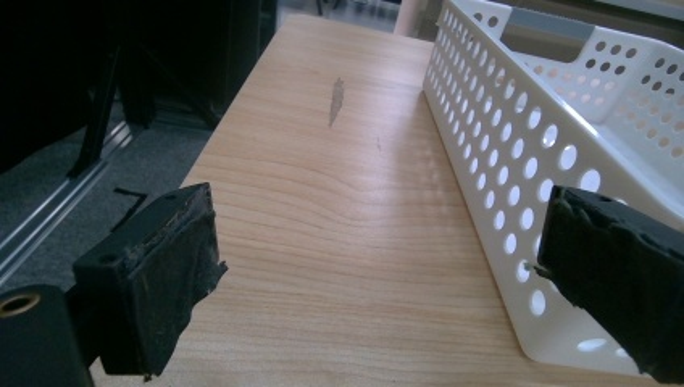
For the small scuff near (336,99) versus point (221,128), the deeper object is the small scuff near (336,99).
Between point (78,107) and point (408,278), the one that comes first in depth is point (408,278).
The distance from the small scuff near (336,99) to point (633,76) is 28.5 cm.
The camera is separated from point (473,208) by 19.6 cm.
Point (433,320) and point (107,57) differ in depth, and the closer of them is point (433,320).
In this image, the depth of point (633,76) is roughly 32.8 cm.
